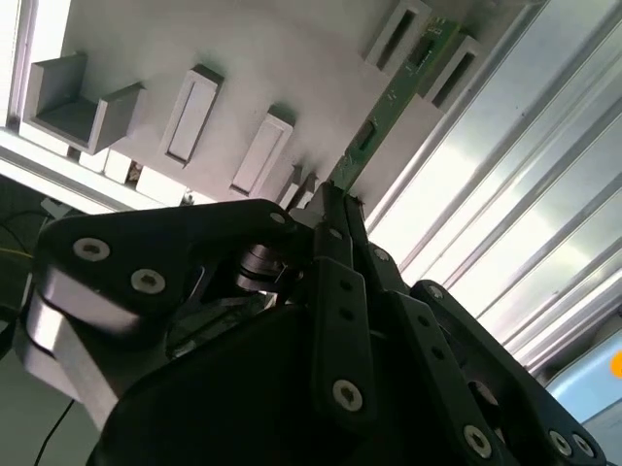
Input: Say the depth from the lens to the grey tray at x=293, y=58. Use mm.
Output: The grey tray at x=293, y=58 sits about 211 mm away.
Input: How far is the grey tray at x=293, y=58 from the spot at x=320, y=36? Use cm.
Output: Estimated: 1.9 cm.
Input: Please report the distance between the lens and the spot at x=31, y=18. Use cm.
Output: 21.5 cm, roughly.
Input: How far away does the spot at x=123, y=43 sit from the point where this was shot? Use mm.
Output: About 212 mm from the camera.
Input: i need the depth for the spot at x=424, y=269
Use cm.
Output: 29.0 cm.
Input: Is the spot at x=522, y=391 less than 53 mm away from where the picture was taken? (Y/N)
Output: N
